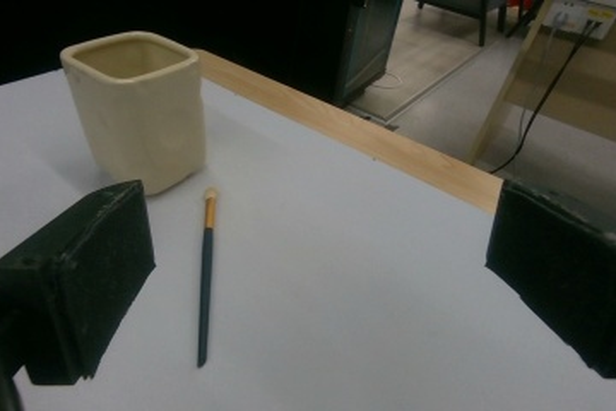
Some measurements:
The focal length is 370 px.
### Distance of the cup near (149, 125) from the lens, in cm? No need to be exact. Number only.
28

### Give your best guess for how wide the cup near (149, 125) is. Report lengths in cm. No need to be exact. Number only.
10

